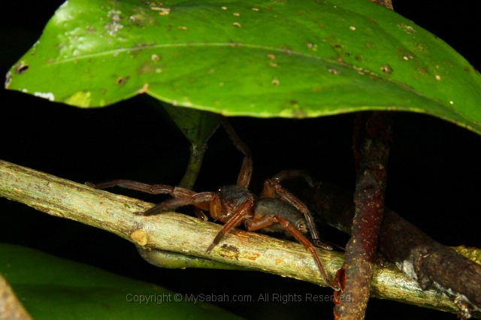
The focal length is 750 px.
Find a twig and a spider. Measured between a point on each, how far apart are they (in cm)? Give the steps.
Twig: pixel (364, 213), depth ~ 13.3 cm
Spider: pixel (243, 204), depth ~ 16.1 cm
Gap in the image plane ~ 2.1 cm
Depth gap = 16.1 - 13.3 = 2.8 cm
Straight-line distance = sqrt(gap in the image plane**2 + depth gap**2) = sqrt(2.1**2 + 2.8**2) = 3.5 cm
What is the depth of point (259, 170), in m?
0.192
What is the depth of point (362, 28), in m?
0.125
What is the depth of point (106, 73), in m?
0.111
